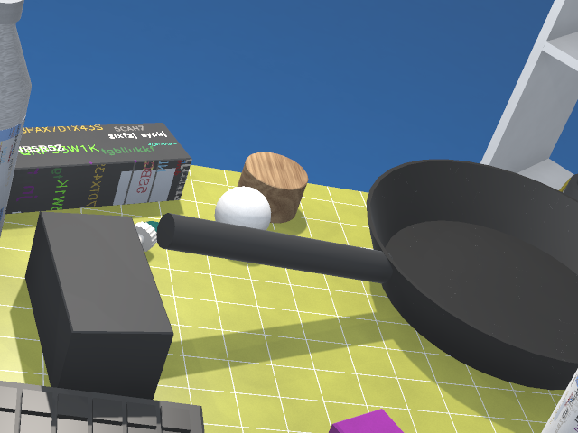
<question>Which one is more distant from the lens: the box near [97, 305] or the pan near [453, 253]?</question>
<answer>Comparing how far the box near [97, 305] and the pan near [453, 253] are from the camera, the farther is the pan.</answer>
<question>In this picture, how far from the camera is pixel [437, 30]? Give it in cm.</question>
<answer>The photo places pixel [437, 30] at a depth of 360.3 centimetres.</answer>
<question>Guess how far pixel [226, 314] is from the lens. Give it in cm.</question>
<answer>Along the camera's viewing axis, pixel [226, 314] is 77.5 centimetres out.</answer>
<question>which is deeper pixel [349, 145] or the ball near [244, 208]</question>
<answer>Depth comparison of pixel [349, 145] and the ball near [244, 208]: the farther is pixel [349, 145].</answer>
